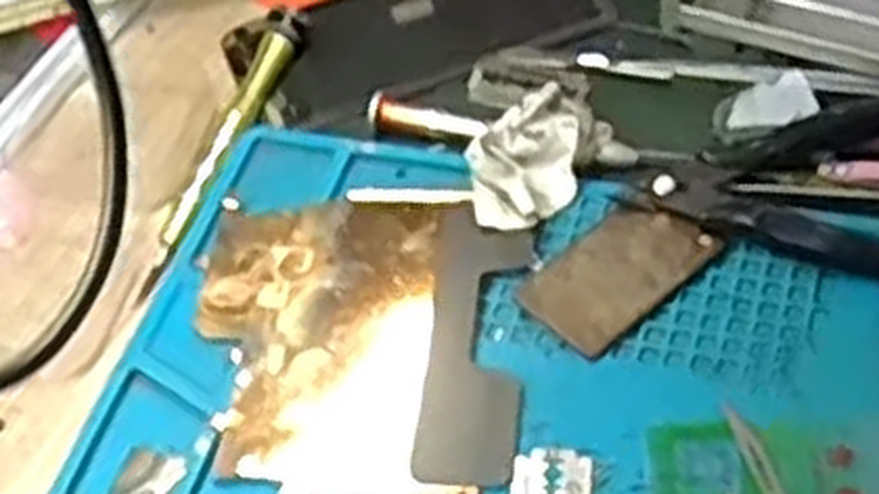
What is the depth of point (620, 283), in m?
0.420
